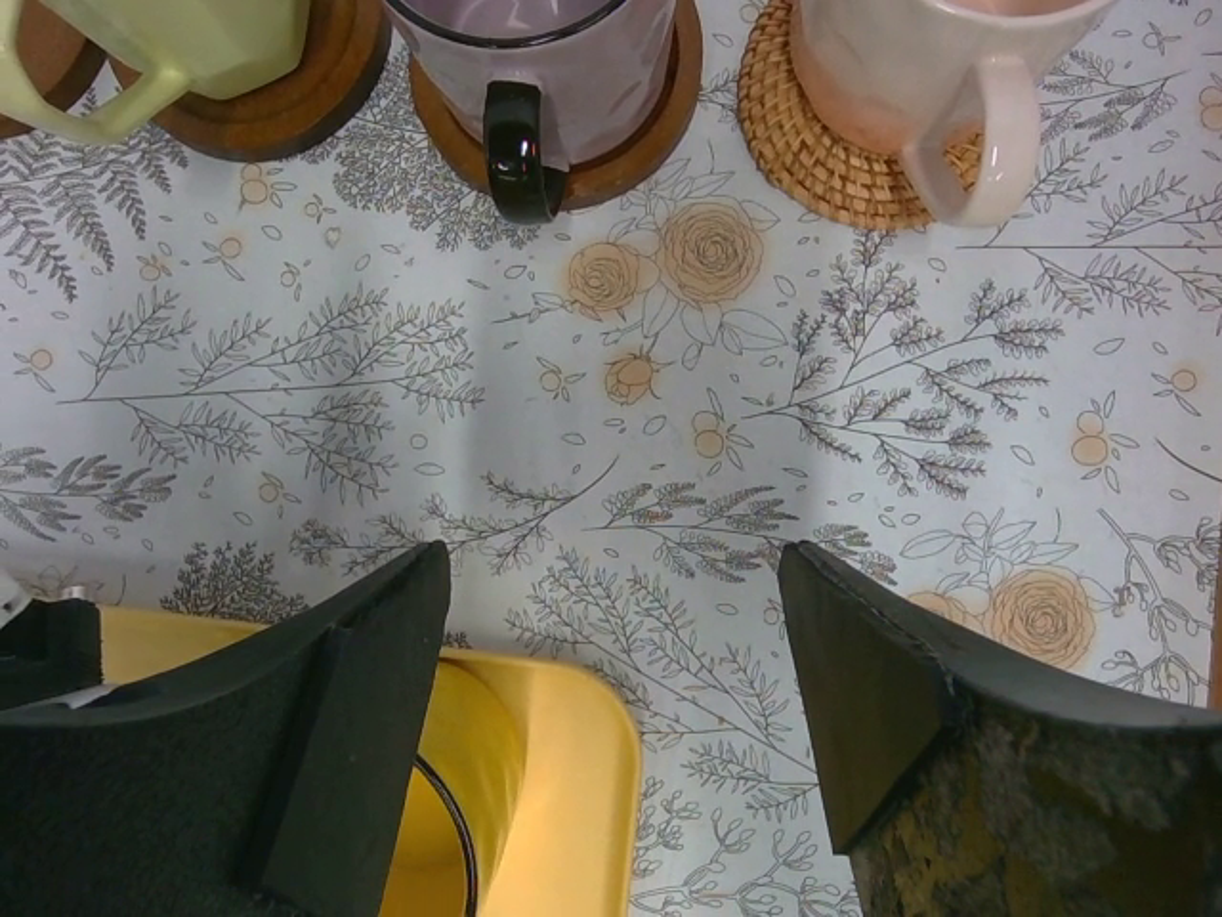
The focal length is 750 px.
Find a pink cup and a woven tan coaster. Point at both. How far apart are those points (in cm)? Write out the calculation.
Pink cup: at (548, 81), depth ≈ 20.2 cm
Woven tan coaster: at (850, 186), depth ≈ 27.2 cm
Gap in the image plane ≈ 10.4 cm
Depth gap = 27.2 − 20.2 = 7.0 cm
Total distance = √(gap in the image plane² + depth gap²) = √(10.4² + 7.0²) = 12.5 cm
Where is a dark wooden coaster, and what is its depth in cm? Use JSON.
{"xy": [600, 180], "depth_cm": 27.2}
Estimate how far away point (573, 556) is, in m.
0.28
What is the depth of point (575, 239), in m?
0.28
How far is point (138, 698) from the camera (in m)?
0.07
